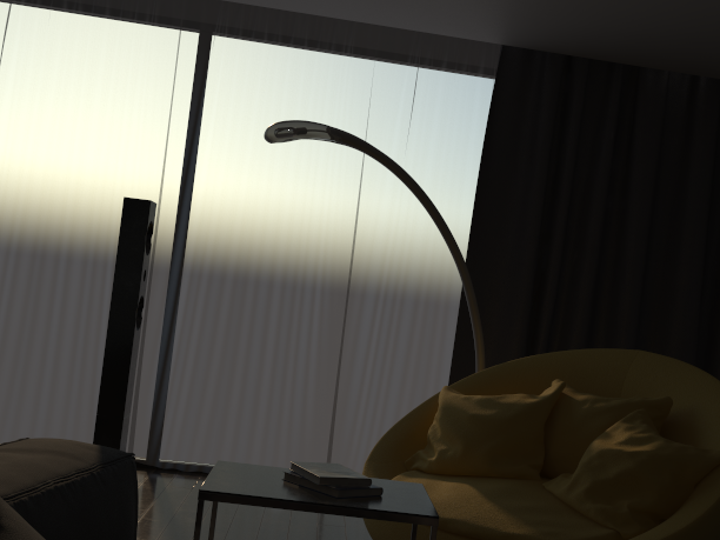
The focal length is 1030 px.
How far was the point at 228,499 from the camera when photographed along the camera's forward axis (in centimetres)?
255

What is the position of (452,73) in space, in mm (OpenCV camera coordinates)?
(529, -1121, 5914)

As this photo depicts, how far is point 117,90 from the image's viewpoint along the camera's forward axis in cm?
569

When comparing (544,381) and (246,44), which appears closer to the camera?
(544,381)

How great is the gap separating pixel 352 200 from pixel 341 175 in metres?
0.15

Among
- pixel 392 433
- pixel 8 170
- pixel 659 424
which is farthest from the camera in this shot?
pixel 8 170

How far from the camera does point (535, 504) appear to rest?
11.9 feet

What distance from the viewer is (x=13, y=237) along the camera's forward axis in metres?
5.65

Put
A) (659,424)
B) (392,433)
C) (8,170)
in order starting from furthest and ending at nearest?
1. (8,170)
2. (392,433)
3. (659,424)

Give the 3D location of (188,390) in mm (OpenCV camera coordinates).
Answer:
(-953, 668, 5767)

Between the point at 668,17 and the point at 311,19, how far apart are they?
2086 millimetres

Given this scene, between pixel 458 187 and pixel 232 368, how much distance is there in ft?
5.43

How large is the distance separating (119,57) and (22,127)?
65 cm

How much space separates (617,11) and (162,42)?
2.49 m

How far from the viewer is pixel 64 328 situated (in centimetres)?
562

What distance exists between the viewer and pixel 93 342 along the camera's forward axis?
5685mm

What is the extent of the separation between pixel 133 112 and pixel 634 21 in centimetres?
268

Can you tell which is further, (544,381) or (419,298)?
(419,298)

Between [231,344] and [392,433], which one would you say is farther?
[231,344]

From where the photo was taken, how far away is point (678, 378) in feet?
13.4

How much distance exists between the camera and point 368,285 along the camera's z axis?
5.89m

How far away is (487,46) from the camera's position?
5956 mm

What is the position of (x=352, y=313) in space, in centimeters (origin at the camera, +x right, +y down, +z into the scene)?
(-4, 25, 586)
